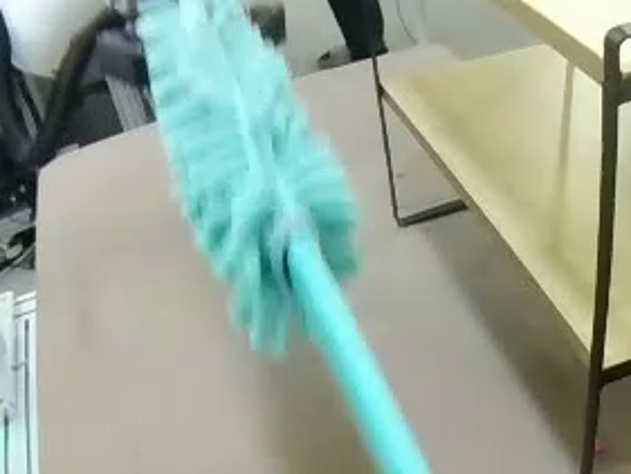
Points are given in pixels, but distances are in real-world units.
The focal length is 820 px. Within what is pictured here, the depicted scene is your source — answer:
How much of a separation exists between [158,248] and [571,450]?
1.749 feet

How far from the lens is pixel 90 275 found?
916mm

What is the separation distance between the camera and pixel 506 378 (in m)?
0.63

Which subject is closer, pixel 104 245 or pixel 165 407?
pixel 165 407

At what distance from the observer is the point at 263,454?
638 mm

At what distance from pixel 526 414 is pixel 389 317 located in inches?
6.71

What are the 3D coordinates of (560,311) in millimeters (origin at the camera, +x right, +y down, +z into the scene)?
(137, 40, 444)

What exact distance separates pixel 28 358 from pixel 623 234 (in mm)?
755

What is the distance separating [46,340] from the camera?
33.22 inches

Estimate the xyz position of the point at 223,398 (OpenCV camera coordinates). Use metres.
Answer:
(-0.082, 0.138, 0.701)

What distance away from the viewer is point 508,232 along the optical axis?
0.52 m

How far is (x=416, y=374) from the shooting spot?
2.163ft

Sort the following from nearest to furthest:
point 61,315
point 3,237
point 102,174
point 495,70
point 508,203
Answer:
point 508,203, point 495,70, point 61,315, point 102,174, point 3,237

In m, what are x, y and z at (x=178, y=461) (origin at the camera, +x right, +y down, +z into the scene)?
(-0.116, 0.182, 0.656)

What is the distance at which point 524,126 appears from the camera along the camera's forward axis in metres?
0.61

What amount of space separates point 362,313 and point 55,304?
0.37m

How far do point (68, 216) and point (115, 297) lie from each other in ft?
0.73

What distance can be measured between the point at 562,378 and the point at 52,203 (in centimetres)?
74.5

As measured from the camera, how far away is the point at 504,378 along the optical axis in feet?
2.06

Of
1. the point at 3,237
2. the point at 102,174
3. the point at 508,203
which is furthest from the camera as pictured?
the point at 3,237

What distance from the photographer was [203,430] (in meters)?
0.68

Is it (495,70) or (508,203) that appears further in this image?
(495,70)
